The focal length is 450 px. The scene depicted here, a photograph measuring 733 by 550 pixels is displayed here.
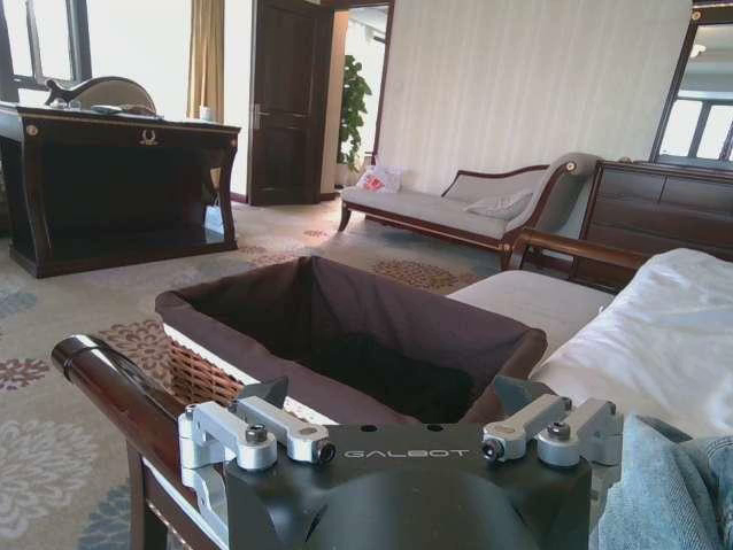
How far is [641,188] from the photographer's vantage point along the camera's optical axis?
8.972ft

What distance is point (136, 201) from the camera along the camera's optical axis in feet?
9.048

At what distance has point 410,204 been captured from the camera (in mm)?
3390

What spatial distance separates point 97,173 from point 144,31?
7.184ft

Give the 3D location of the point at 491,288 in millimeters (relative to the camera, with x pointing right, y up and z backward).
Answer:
(403, -45, -1463)

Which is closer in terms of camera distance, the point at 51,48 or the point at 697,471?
the point at 697,471

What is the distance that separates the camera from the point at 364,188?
373.5 centimetres

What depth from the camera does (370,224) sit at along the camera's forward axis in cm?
424.4

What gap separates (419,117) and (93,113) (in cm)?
263.2

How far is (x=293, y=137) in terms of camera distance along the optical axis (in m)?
4.586

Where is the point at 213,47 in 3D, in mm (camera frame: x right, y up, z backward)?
(-1406, 2088, -4158)

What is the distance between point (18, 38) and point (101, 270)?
247.0cm

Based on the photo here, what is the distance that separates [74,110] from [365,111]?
12.636 feet

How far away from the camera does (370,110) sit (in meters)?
5.591

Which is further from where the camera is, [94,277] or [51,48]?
[51,48]

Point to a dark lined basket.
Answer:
(342, 334)

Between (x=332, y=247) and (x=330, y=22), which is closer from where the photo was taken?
(x=332, y=247)

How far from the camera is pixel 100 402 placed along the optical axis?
0.486 m
